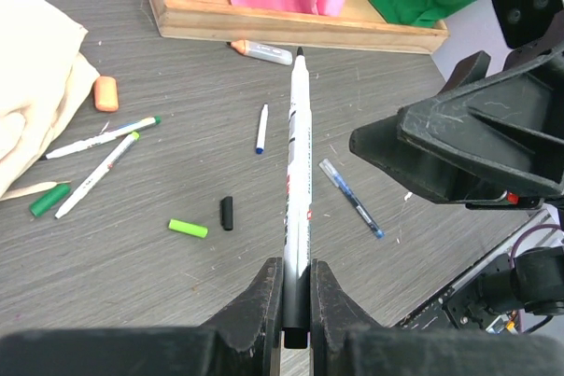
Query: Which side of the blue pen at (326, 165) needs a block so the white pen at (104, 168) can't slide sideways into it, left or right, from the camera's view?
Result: left
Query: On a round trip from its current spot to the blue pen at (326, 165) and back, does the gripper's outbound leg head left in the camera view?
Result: no
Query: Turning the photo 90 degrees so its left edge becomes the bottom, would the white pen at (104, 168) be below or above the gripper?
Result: below
